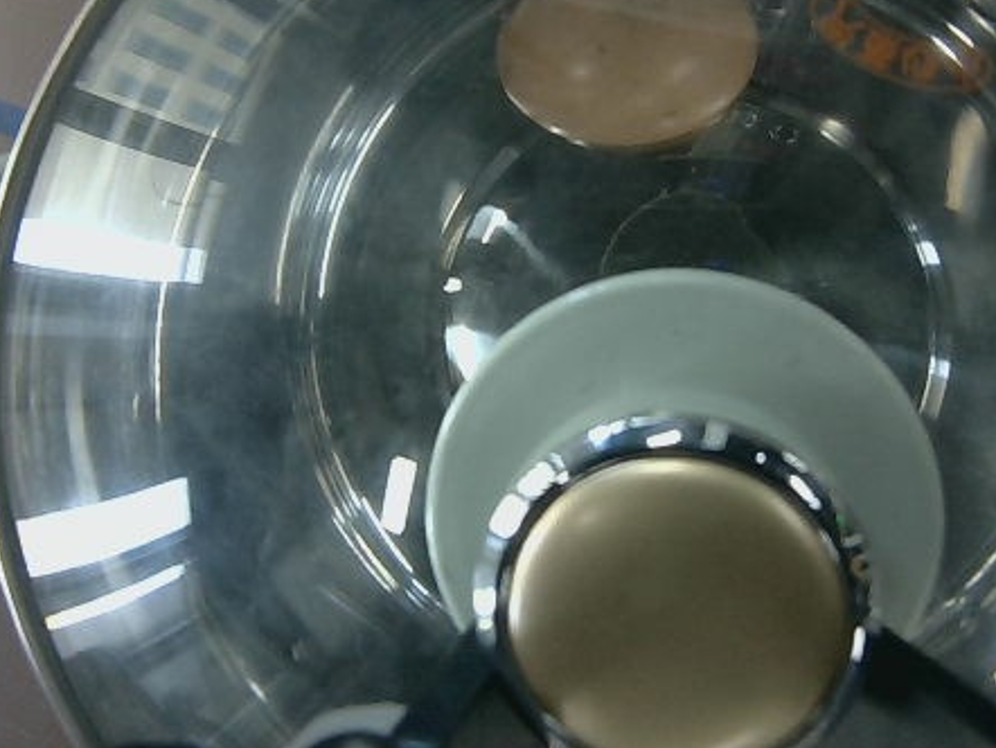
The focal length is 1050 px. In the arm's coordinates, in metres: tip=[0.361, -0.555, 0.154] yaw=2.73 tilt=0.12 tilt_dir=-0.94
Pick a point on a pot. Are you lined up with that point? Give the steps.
Pot: pixel (877, 28)
Going straight down, the gripper lands at: (665, 631)
Offset right in the picture ≈ 0.046 m
Offset up in the picture ≈ 0.103 m
Picture right, in the arm's axes = (cos(yaw), sin(yaw)) = (cos(2.73), sin(2.73)) = (-0.916, 0.400)
Picture up, in the arm's axes = (-sin(yaw), cos(yaw)) = (-0.400, -0.916)
Move = offset right × picture right + offset up × picture up = 0.046 × (-0.916, 0.400) + 0.103 × (-0.400, -0.916) = (-0.083, -0.076) m
Target = tip + move = (0.361, -0.555) + (-0.083, -0.076) = (0.278, -0.631) m
Length of the move = √((-0.083)² + (-0.076)²) = 0.113 m
Lined up (within 0.02 m)? 0.113 ≥ 0.02, so no
